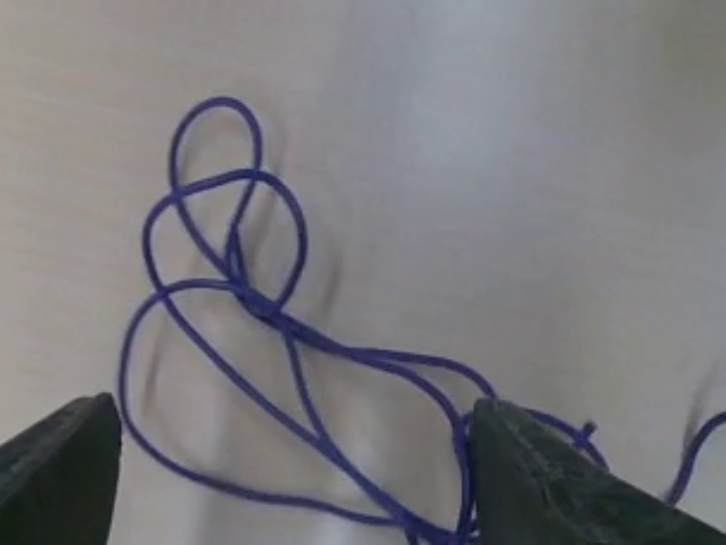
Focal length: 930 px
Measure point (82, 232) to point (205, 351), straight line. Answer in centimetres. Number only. 3.7
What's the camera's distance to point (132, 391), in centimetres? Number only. 19.3
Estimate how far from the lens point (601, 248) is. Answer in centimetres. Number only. 17.7
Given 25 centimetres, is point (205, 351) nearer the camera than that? Yes.
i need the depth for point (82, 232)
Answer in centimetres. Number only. 19.5
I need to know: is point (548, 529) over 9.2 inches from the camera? No.
